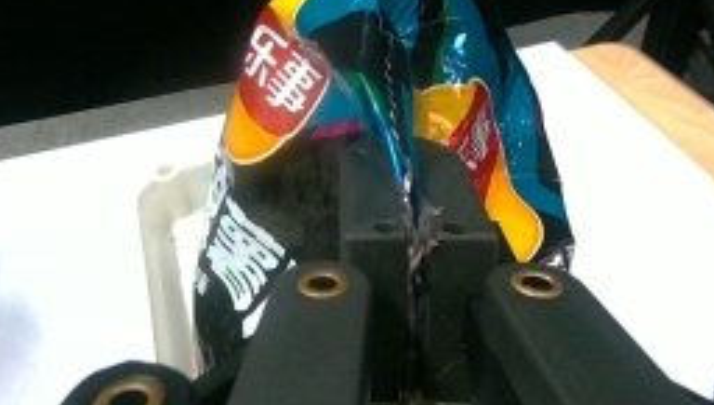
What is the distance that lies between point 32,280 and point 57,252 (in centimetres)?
2.3

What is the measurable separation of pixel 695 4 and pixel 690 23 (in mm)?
45

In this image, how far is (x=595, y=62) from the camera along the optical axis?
1.701 feet

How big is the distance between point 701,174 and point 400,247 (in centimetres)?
38.1

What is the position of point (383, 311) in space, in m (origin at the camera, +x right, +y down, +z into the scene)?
(0.003, 0.014, 0.082)

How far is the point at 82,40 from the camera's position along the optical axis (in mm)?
888

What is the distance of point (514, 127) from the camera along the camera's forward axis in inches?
5.23

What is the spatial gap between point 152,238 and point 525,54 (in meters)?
0.33

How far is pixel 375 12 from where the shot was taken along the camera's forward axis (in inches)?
3.96

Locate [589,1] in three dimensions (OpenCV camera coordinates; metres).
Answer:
(0.518, -0.448, 1.338)

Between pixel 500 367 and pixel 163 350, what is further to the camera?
pixel 163 350

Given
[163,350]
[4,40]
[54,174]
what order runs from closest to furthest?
[163,350] → [54,174] → [4,40]

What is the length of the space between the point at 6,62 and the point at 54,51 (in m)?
0.07

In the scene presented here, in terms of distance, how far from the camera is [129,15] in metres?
0.89

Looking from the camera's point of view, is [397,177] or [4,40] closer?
[397,177]

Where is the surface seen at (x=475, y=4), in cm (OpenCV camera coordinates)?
(2.3, -3.8, 11.5)

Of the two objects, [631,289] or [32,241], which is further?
[32,241]

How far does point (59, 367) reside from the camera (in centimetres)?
31.9

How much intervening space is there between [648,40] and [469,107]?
1.48 metres

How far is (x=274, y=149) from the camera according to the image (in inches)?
4.59

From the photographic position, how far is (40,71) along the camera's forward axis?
0.90 metres

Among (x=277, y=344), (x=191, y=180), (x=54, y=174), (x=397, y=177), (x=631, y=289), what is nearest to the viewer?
(x=277, y=344)

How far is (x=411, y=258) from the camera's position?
0.08 metres
